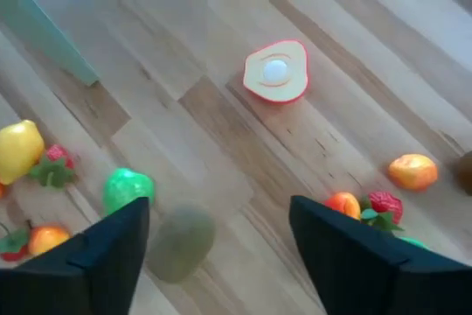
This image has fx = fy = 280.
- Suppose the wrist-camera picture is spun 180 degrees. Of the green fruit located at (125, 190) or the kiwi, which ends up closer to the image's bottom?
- the green fruit
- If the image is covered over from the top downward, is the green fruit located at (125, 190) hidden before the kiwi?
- yes
